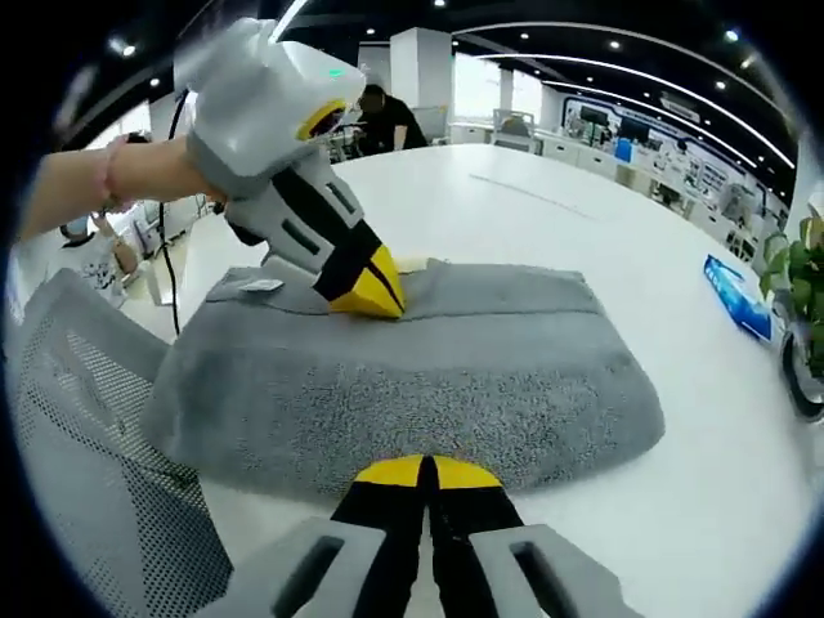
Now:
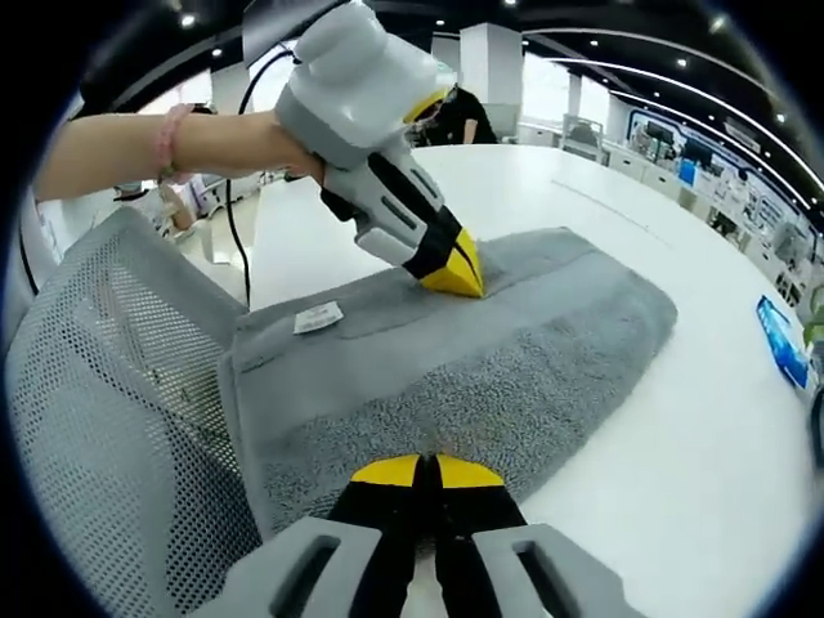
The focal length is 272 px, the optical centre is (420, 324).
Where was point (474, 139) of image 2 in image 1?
[404, 145]
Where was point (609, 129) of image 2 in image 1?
[542, 118]
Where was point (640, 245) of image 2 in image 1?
[567, 226]
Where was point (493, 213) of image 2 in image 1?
[407, 218]
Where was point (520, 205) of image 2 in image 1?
[437, 206]
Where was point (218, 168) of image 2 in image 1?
moved
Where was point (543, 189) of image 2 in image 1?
[464, 186]
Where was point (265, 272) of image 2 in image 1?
[194, 310]
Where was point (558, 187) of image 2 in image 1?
[480, 182]
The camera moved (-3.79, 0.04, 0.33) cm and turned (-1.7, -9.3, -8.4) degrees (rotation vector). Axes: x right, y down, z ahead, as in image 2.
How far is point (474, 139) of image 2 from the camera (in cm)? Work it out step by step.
Same point in image 1: (404, 145)
Lens distortion: too large to triangulate
Depth: about 157.0 cm
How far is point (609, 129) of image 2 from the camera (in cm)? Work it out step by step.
Same point in image 1: (542, 118)
Lens distortion: too large to triangulate
Depth: about 346.2 cm
